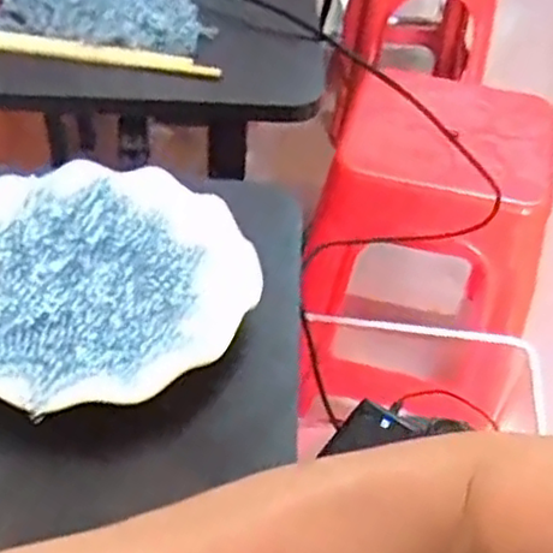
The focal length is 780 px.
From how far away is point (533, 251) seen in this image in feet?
3.497

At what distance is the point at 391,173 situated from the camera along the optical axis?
42.92 inches

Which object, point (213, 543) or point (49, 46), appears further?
point (49, 46)

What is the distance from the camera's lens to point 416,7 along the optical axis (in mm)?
2170

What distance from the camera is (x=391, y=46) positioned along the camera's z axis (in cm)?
219.1

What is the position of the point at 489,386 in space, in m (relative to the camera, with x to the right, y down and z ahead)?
(0.327, 0.172, 1.194)

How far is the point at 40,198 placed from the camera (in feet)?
1.538

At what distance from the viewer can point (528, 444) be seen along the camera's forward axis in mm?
323

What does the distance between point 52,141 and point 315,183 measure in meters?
1.349

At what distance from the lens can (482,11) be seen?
1.796 metres

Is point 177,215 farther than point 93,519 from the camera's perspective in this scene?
Yes

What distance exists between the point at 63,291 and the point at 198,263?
3.11 inches

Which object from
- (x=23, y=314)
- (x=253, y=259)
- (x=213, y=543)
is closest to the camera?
(x=213, y=543)

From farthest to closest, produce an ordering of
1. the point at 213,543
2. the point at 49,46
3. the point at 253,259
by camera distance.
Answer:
the point at 49,46 > the point at 253,259 > the point at 213,543

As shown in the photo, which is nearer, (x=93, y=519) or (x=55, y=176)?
(x=93, y=519)

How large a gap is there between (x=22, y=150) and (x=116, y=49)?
4.43 inches

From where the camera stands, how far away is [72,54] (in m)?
0.644

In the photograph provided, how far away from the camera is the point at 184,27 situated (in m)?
0.664

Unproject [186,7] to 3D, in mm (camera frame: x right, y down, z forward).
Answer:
(-76, -222, 682)

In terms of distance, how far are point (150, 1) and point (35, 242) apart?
323 millimetres

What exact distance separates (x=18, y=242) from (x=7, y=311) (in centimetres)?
6.0

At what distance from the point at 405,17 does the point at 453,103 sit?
3.721 feet

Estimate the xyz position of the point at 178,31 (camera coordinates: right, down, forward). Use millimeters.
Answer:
(-81, -196, 661)
